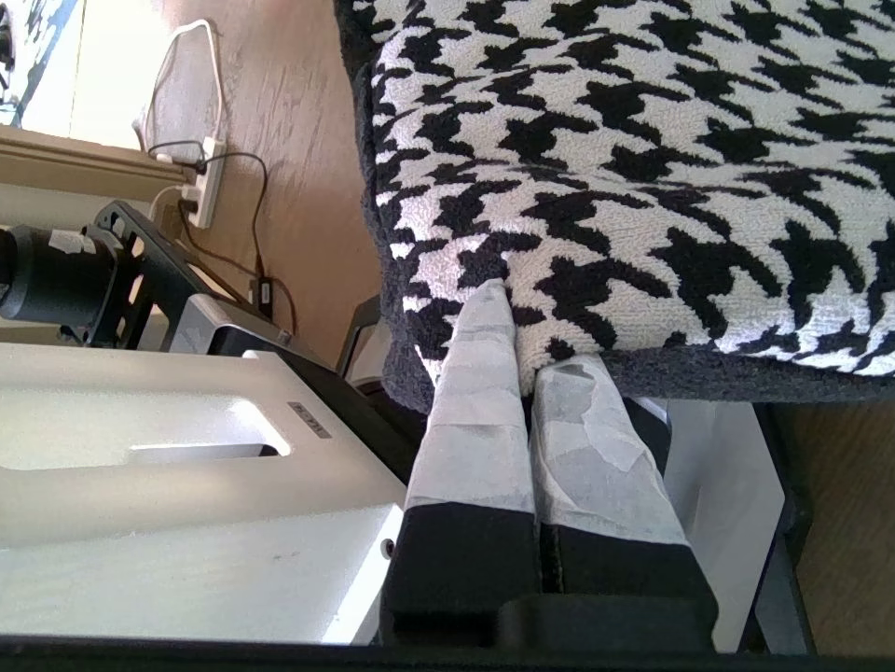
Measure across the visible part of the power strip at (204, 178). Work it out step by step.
Physical size ≈ 22.5 cm
Edge pixels: (193, 226), (215, 138)
Size in pixels = √((215 - 193)² + (226 - 138)²) = 91 px
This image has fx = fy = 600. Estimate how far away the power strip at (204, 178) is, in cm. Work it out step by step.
Depth = focal length · physical size / size in pixels = 600 · 22.5 / 91 = 148.4 cm
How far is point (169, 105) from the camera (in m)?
1.605
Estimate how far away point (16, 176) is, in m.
1.313
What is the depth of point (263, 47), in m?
1.311
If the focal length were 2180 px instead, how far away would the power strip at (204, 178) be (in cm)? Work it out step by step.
Depth = focal length · physical size / size in pixels = 2180 · 22.5 / 91 = 539.0 cm
